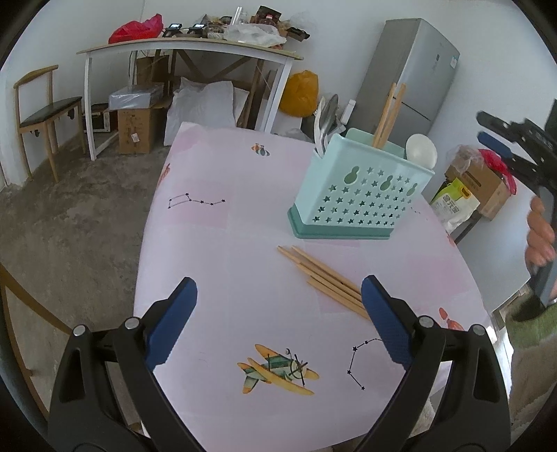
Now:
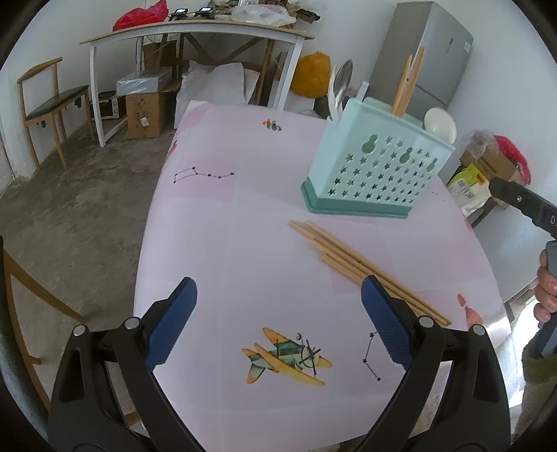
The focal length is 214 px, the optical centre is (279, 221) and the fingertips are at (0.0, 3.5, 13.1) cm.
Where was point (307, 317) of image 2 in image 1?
[295, 334]
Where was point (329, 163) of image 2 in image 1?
[314, 193]
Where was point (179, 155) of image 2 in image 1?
[172, 179]
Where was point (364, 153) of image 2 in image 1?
[346, 183]
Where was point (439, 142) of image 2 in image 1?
[419, 168]
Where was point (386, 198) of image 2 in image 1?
[368, 222]
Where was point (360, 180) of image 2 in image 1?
[342, 208]
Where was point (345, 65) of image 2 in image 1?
[331, 100]
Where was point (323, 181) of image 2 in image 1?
[309, 209]
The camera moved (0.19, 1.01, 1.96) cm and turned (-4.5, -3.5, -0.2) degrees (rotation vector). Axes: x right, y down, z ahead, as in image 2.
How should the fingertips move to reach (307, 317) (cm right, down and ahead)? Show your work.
In image 1: (295, 334)
Lens distortion: too large to triangulate
Depth ≈ 16.7 cm
Right of the camera ≈ 2.3 cm
Down from the camera ≈ 8.2 cm
From the fingertips = (right, down, depth) - fingertips = (2.3, 8.2, 16.7) - (0.0, 3.5, 13.1) = (2.3, 4.7, 3.6) cm
Between the fingers? no
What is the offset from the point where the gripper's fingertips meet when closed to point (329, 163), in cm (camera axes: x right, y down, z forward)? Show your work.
In image 1: (314, 193)
Lens distortion: too large to triangulate
Depth ≈ 21.4 cm
Right of the camera ≈ 5.2 cm
Down from the camera ≈ -6.0 cm
From the fingertips = (right, down, depth) - fingertips = (5.2, -6.0, 21.4) - (0.0, 3.5, 13.1) = (5.2, -9.5, 8.3) cm
Between the fingers? no
